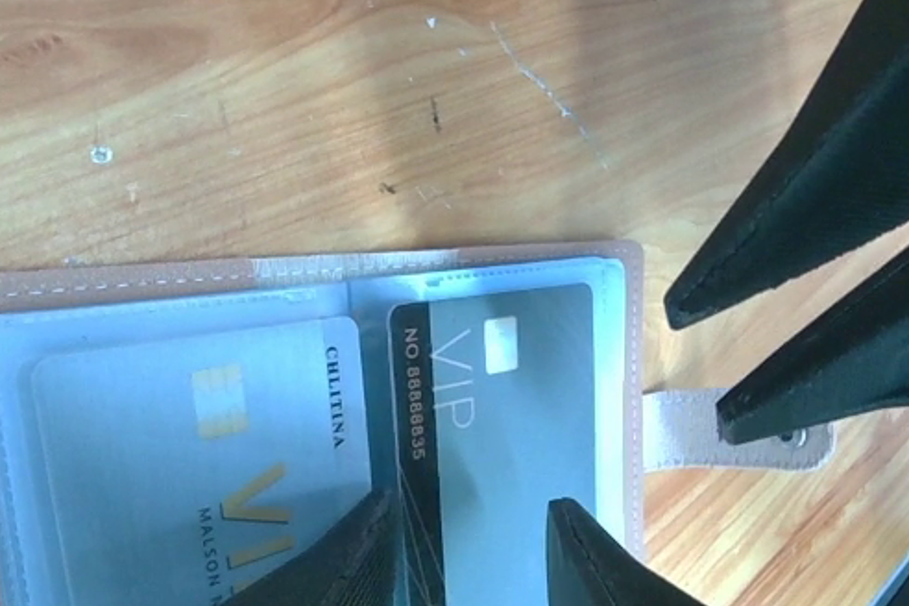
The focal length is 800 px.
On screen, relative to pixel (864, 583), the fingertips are higher.
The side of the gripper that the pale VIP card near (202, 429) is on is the left.
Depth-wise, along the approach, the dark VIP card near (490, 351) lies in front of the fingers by 29 mm.
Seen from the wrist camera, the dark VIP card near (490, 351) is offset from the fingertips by 3 mm right.
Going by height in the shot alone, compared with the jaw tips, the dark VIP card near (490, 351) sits higher.
